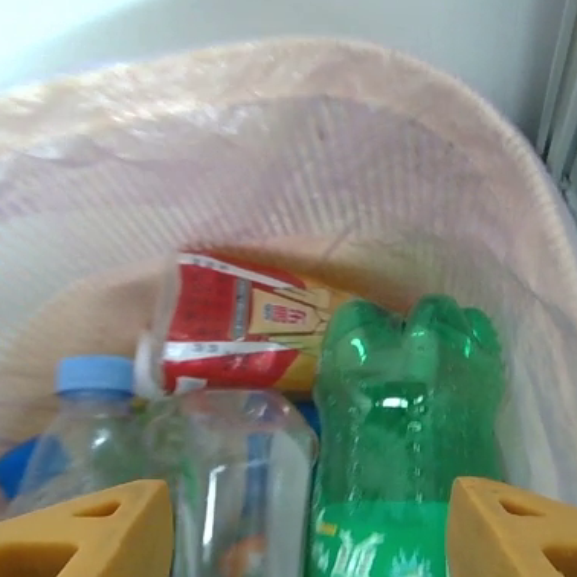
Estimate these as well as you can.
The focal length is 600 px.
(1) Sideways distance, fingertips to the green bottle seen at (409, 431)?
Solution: In the left-right direction, the green bottle seen at (409, 431) is displaced from the claw by 0.028 m right.
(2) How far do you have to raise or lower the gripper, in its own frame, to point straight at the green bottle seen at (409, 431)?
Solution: The gripper's vertical error to the green bottle seen at (409, 431), expressed in its own frame, is 0.042 m down.
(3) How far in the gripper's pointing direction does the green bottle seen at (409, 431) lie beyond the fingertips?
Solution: The forward offset of the green bottle seen at (409, 431) from the gripper's fingertips along the approach axis is 0.068 m.
